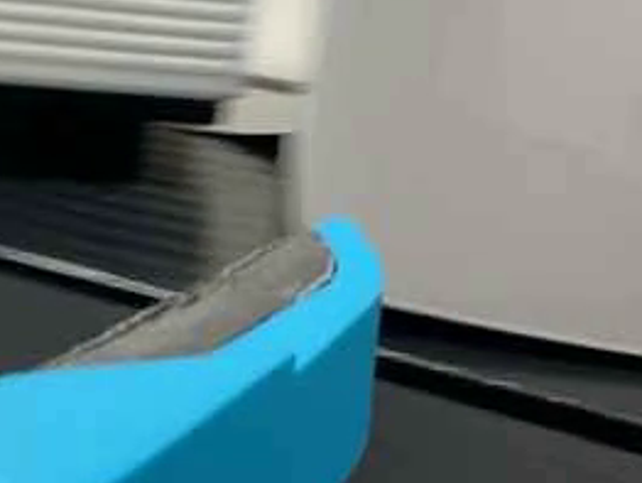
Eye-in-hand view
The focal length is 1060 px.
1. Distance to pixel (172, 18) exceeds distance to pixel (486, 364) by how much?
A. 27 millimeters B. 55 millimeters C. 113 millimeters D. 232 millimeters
B
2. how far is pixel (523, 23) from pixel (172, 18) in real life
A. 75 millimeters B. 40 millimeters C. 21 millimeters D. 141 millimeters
D
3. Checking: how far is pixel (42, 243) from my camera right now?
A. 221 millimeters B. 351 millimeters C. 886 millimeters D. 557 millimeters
B
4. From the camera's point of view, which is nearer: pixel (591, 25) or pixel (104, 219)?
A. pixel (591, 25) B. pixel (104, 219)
A
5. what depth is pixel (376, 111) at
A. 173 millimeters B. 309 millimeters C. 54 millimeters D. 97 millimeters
B
